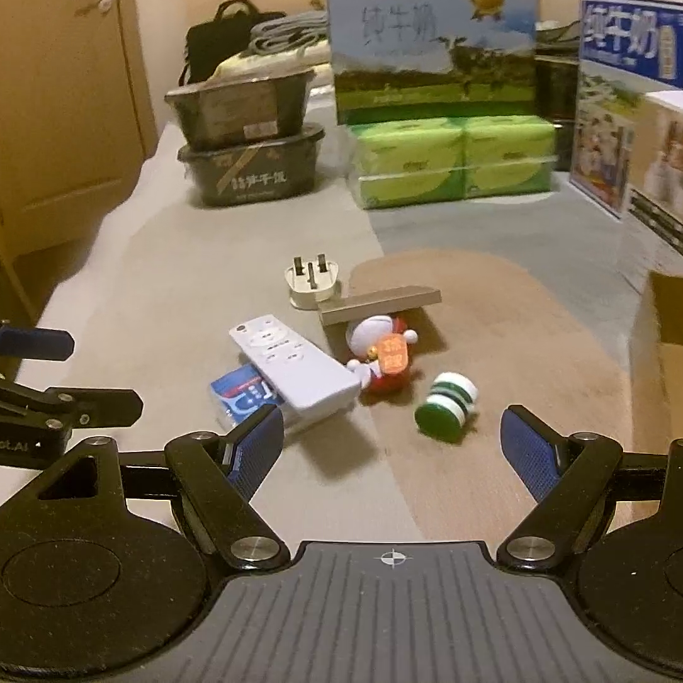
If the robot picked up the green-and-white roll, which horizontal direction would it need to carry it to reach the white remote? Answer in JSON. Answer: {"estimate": "left"}
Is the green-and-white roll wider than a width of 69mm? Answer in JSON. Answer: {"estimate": false}
